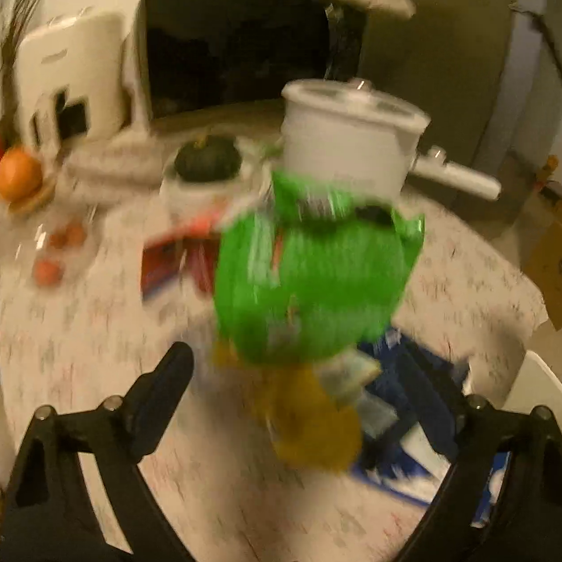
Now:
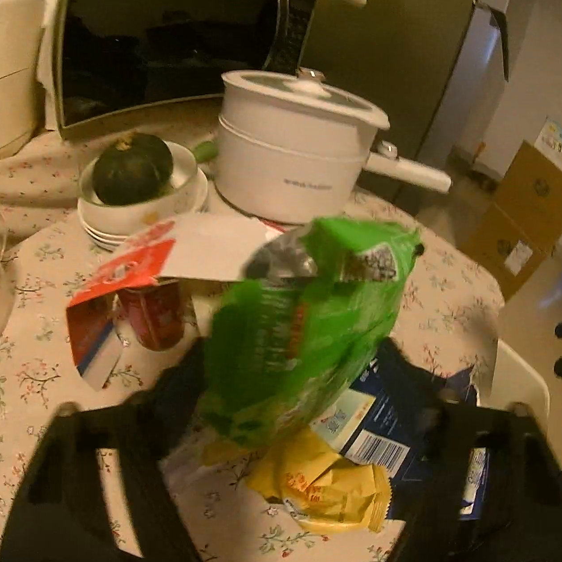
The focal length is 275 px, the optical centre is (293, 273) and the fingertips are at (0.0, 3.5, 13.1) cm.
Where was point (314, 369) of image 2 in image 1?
[294, 293]
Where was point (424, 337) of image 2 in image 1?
[446, 327]
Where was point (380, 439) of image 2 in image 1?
[373, 398]
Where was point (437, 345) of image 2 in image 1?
[457, 337]
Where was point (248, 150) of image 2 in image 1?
[304, 148]
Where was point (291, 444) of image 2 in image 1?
[294, 385]
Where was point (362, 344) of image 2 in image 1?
[353, 298]
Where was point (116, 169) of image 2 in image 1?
[193, 160]
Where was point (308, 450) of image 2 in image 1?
[308, 393]
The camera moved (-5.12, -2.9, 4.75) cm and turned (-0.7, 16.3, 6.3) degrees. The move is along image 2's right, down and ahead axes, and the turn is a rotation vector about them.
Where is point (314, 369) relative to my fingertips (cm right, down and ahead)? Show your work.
In image 1: (294, 293)
Lens distortion: small
With the camera's turn undone = (294, 293) rotated by (0.7, -16.3, -6.3) degrees = (216, 295)
Parallax in x = 216 − 314 = -98 px
Pixels from centre = 216 − 293 = -77 px
Depth = (focal length × move right − pixels from centre × move ahead) / parallax = (275 × (-5.12) − (-77) × 4.75) / (-98) = (-1408 − (-365.75)) / (-98) = -1042.25 / (-98) = 10.6 cm
Right of the camera ≈ 0.9 cm
Down from the camera ≈ 3.9 cm
From the fingertips = (right, down, depth) − fingertips = (0.9, 3.9, 10.6) − (0.0, 3.5, 13.1) = (0.9, 0.4, -2.5) cm
Between the fingers? yes
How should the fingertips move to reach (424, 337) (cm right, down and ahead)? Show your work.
In image 1: (446, 327)
Lens distortion: too large to triangulate
Depth ≈ 29.5 cm
Right of the camera ≈ 15.7 cm
Down from the camera ≈ 7.7 cm
From the fingertips = (right, down, depth) − fingertips = (15.7, 7.7, 29.5) − (0.0, 3.5, 13.1) = (15.7, 4.2, 16.4) cm
Between the fingers? no
